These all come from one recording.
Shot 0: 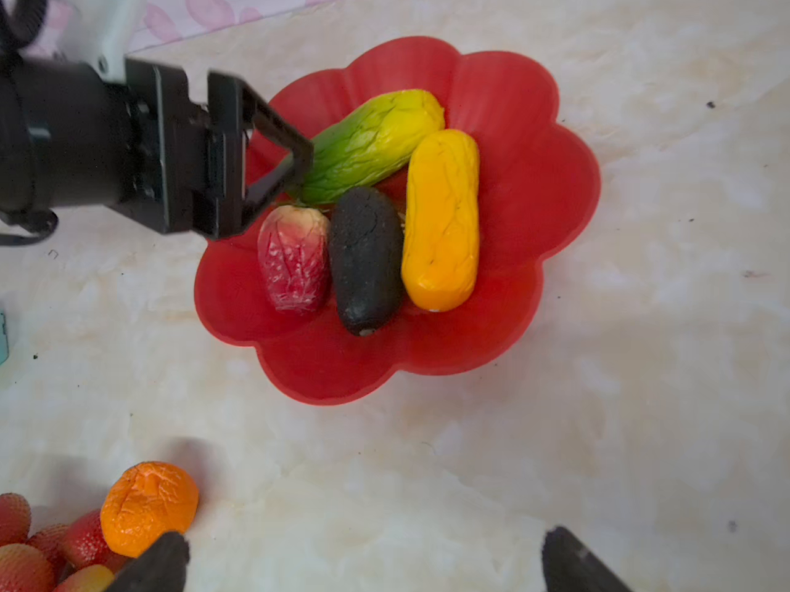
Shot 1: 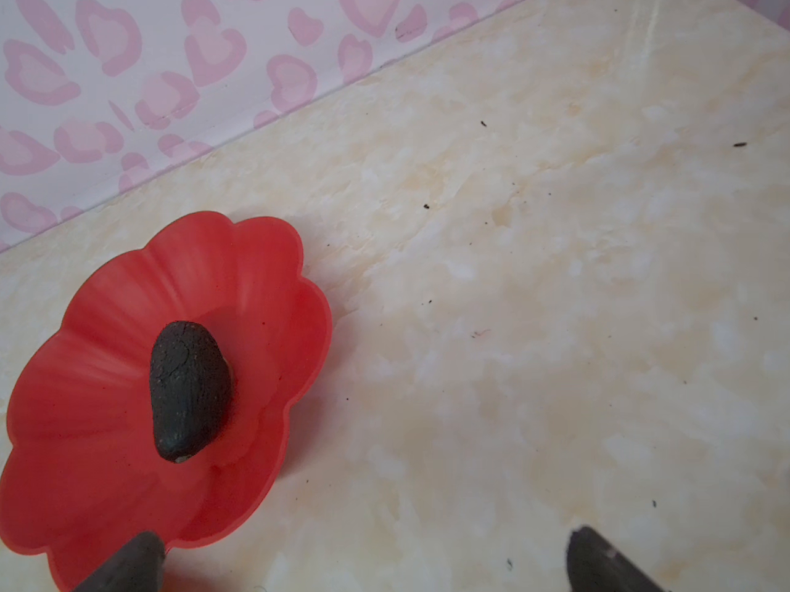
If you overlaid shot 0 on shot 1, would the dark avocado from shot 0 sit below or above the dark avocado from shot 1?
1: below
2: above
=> 2: above
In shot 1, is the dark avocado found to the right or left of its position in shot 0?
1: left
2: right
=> 1: left
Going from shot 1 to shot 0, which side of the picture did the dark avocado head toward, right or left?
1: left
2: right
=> 2: right
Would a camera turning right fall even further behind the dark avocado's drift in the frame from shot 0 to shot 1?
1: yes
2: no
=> 1: yes
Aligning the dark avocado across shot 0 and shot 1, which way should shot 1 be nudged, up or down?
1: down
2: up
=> 2: up
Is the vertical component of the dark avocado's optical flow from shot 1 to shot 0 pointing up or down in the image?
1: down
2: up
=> 2: up
